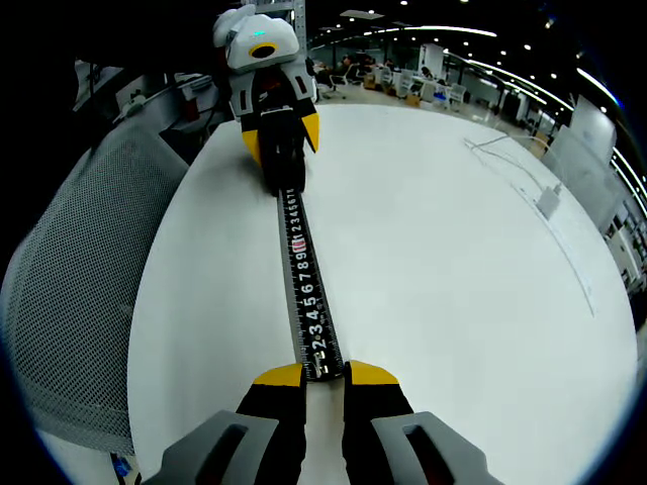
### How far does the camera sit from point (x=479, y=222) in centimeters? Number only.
20.6

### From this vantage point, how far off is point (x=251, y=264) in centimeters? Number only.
17.4

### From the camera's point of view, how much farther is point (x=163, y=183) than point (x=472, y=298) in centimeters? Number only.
11.5

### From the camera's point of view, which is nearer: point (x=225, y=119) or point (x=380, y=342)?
point (x=380, y=342)

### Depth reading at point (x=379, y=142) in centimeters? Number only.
31.2

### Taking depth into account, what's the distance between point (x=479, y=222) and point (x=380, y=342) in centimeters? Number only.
19.0

